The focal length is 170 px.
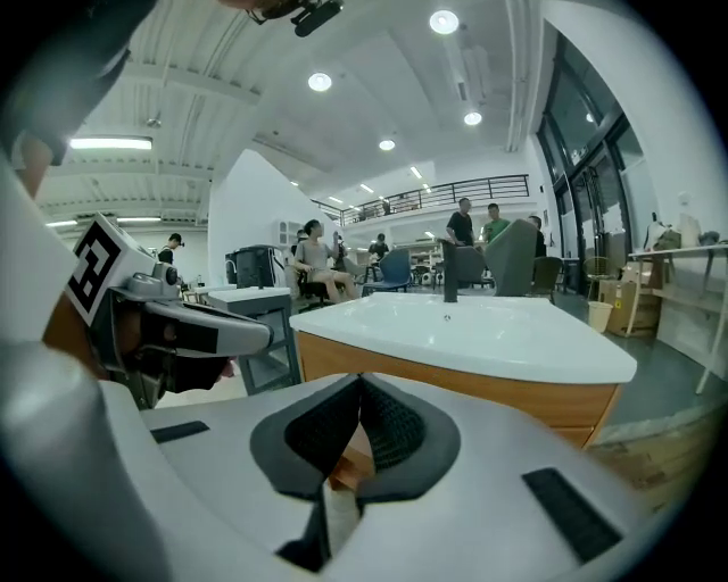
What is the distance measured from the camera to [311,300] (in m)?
2.558

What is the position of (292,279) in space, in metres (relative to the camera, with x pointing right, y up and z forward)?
(-1.311, 0.167, 3.109)

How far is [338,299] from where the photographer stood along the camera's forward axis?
7.063 ft

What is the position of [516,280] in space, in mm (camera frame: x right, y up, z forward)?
(814, 41, 723)

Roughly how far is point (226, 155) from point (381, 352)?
3313 millimetres

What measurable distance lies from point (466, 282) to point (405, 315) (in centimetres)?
180.8

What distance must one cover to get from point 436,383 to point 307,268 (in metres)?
2.100

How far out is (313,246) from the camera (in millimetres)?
2266

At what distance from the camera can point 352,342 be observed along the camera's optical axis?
296 mm

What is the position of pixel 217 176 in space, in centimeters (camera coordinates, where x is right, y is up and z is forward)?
(-246.7, 190.2, 209.8)

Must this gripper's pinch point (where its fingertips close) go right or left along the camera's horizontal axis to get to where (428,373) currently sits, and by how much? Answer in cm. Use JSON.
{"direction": "right", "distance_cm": 10.2}

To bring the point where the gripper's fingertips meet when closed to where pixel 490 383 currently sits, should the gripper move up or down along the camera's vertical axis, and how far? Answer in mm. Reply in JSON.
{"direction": "down", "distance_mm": 71}

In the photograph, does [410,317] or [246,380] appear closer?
[410,317]

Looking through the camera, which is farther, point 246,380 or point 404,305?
point 246,380

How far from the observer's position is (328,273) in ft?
6.903

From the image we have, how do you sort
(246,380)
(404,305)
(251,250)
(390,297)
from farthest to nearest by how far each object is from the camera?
(251,250), (246,380), (390,297), (404,305)

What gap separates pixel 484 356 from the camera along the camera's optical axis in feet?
0.590

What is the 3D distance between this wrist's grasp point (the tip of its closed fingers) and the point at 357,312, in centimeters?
34.1

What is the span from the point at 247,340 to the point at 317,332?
223 millimetres

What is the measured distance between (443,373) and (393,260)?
1.782 m

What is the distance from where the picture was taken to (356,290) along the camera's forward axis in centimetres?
222.9

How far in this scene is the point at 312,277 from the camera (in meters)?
2.129

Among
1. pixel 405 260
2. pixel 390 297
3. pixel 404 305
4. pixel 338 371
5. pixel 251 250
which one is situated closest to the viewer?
pixel 338 371

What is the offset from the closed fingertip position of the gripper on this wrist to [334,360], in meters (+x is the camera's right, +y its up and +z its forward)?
(-0.048, -0.095, 0.223)

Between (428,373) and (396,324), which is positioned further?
(396,324)

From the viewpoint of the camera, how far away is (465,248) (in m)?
1.744

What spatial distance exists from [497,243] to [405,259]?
1.125m
